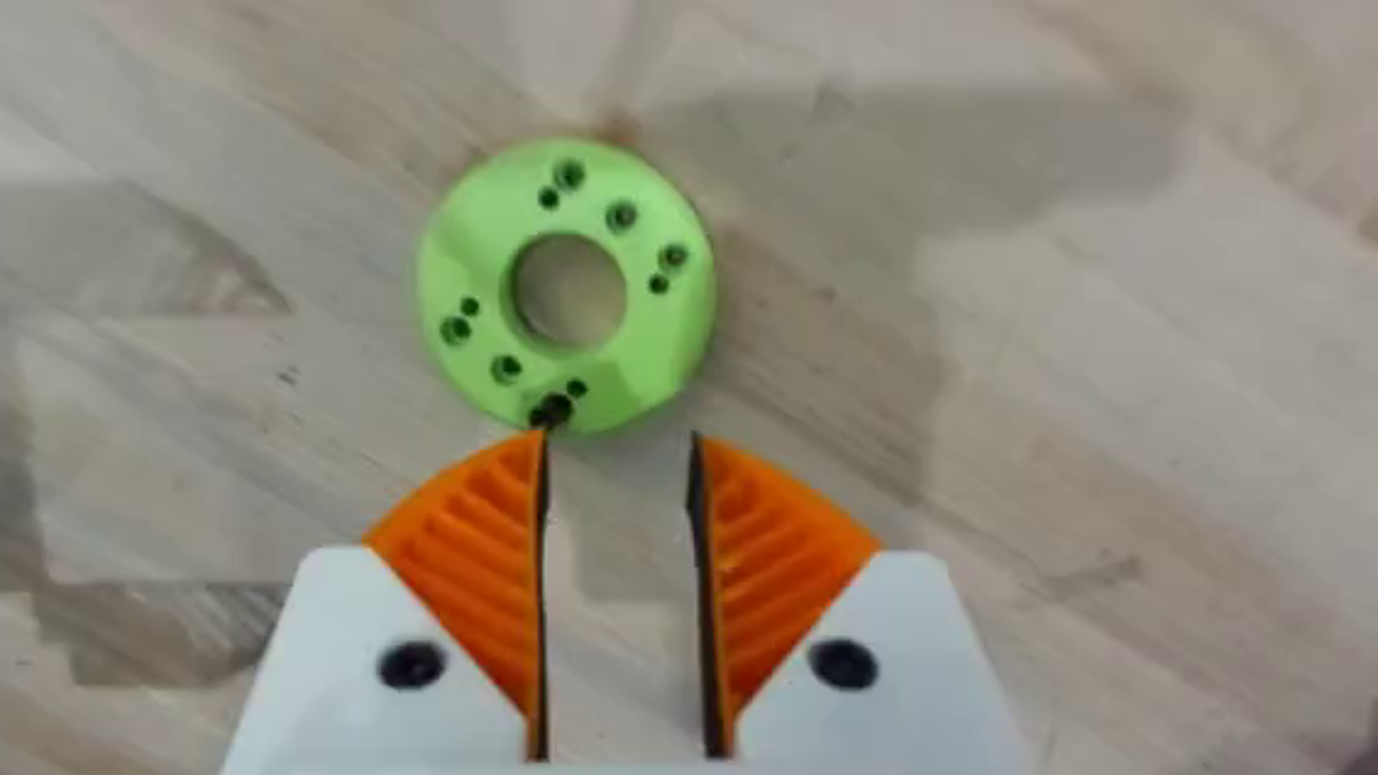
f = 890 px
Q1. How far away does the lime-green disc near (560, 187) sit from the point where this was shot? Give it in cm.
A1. 25.0 centimeters.

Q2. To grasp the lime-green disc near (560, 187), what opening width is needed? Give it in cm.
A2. 8.6 centimeters.

